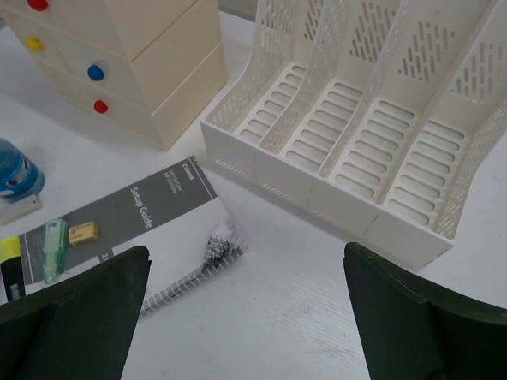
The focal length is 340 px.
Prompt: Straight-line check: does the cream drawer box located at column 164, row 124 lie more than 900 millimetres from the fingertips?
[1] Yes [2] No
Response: 2

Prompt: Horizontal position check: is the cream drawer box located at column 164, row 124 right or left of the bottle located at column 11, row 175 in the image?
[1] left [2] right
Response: 2

